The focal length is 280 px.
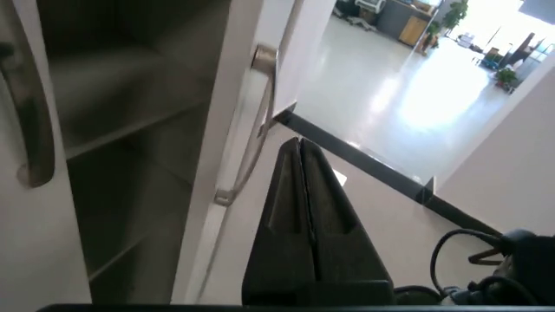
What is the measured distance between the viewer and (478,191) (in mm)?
1259

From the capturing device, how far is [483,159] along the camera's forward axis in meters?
1.204

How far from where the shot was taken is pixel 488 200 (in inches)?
49.12

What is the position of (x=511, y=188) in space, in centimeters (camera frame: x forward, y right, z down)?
(118.1, 99.4, 11.8)

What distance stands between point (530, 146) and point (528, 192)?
204 mm

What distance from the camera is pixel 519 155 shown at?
112.5cm

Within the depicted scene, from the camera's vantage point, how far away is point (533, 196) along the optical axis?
3.763 feet

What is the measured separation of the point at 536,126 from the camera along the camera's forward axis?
1061 mm

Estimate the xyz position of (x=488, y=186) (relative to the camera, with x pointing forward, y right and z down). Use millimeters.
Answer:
(1229, 934, 116)

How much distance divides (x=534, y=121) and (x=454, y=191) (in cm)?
41.6

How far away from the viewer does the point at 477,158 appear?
1.215 meters

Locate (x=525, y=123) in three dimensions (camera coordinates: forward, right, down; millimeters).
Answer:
(1078, 965, -143)

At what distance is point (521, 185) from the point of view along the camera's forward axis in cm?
115.8

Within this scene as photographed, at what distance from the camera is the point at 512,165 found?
1151mm
